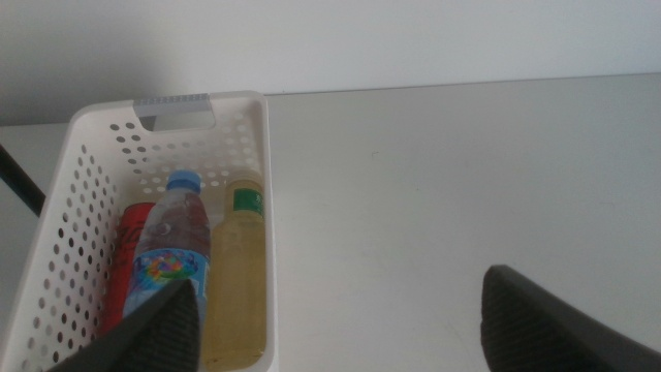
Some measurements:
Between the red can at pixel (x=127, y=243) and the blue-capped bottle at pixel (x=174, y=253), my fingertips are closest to the blue-capped bottle.
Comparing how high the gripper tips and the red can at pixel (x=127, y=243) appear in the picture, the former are lower.
